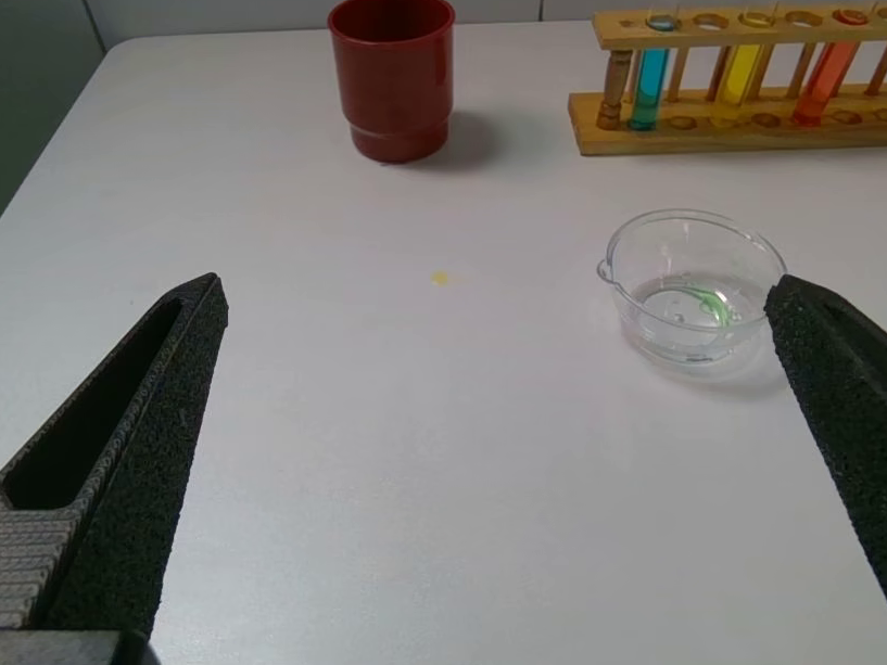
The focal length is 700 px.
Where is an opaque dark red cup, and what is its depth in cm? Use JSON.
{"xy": [401, 112], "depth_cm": 45.6}
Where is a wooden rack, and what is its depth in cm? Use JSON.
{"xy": [869, 117], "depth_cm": 48.8}
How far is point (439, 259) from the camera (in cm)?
41.6
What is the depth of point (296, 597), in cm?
28.3
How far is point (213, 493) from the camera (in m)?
0.32
